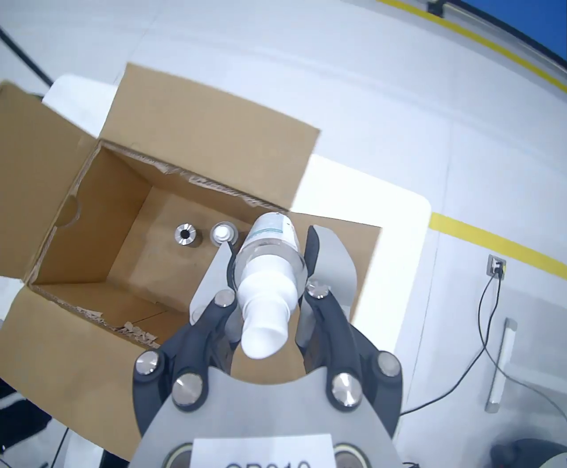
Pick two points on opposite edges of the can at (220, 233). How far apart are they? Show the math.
Physical size ≈ 4.3 cm
Edges: (210, 235), (238, 231)
Size in the image = √((238 − 210)² + (235 − 231)²) = 28 px
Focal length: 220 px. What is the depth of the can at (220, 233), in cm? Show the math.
Distance = focal length × physical size ÷ size in the image = 220 × 4.3 ÷ 28 = 33.8 cm
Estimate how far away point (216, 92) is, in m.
0.296
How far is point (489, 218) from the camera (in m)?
1.135
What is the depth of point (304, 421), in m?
0.054
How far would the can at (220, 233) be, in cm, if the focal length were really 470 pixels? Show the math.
Distance = focal length × physical size ÷ size in the image = 470 × 4.3 ÷ 28 = 72.2 cm
